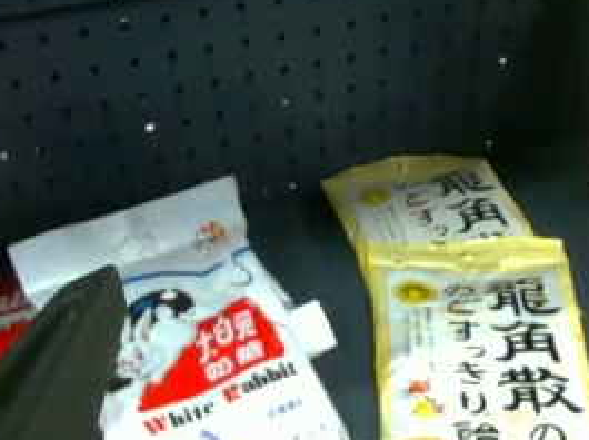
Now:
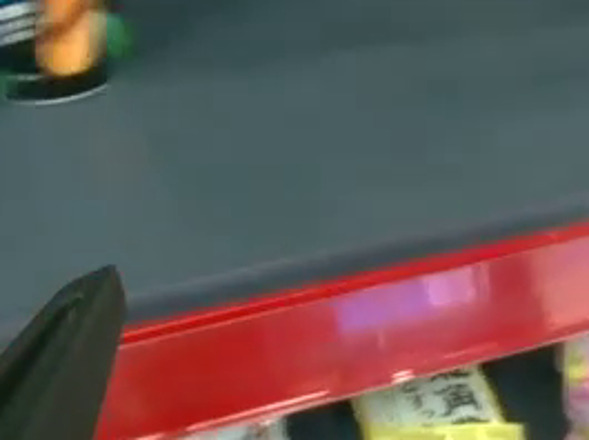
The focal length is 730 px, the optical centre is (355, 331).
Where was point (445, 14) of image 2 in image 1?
out of view
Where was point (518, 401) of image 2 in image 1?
[549, 215]
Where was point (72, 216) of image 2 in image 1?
out of view
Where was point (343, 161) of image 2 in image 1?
out of view
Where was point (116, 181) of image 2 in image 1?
out of view
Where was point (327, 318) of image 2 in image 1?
out of view
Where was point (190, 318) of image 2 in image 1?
out of view
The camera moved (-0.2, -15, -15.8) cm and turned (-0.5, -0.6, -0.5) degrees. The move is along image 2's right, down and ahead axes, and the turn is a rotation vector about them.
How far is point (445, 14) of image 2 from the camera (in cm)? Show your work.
Match in image 1: out of view, so can't triangulate
Depth by eye ≈ 35.8 cm
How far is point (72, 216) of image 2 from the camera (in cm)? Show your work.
Match in image 1: out of view, so can't triangulate
Depth by eye ≈ 25.3 cm
